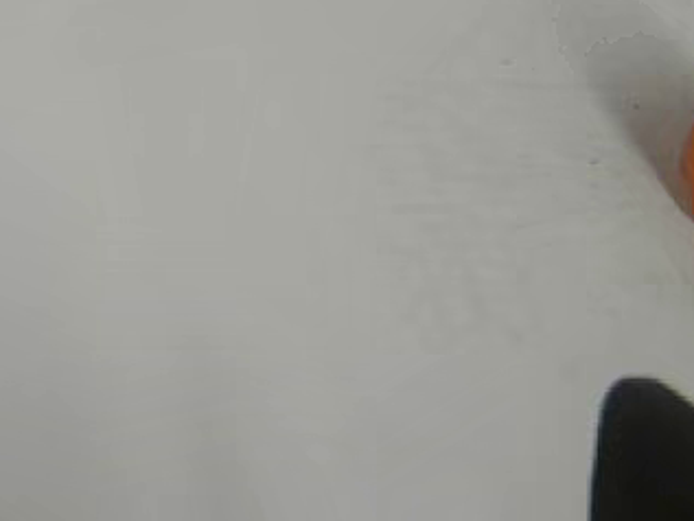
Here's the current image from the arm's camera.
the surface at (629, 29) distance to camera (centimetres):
58.5
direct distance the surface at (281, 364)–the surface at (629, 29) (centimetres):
28.1
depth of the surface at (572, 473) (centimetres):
41.5
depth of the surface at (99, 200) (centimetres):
50.1
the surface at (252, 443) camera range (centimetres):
42.0
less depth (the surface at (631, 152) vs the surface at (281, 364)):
surface at (281, 364)
